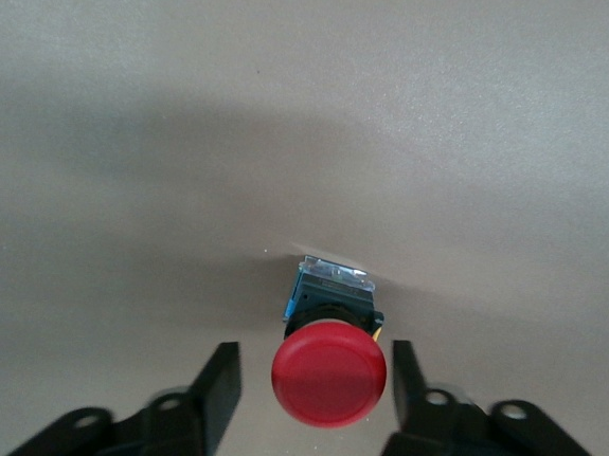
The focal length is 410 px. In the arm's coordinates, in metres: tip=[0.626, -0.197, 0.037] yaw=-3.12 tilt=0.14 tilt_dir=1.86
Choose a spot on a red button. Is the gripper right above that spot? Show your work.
Red button: pixel (328, 376)
Going straight down, the gripper lands at: (316, 361)
Error right in the image ≈ 0.005 m
Error up in the image ≈ 0.014 m, ignoring height (the point only appears below the landing spot because of the viewpoint)
Image right, in the arm's axes = (cos(yaw), sin(yaw)) = (cos(-3.12), sin(-3.12)) = (-1.000, -0.022)
Image up, in the arm's axes = (-sin(yaw), cos(yaw)) = (0.022, -1.000)
Move = error right × image right + error up × image up = 0.005 × (-1.000, -0.022) + 0.014 × (0.022, -1.000) = (-0.005, -0.014) m
Goal = tip + move = (0.626, -0.197) + (-0.005, -0.014) = (0.621, -0.211) m
Length of the move = √((-0.005)² + (-0.014)²) = 0.015 m
Lined up (within 0.02 m)? 0.015 < 0.02, so yes
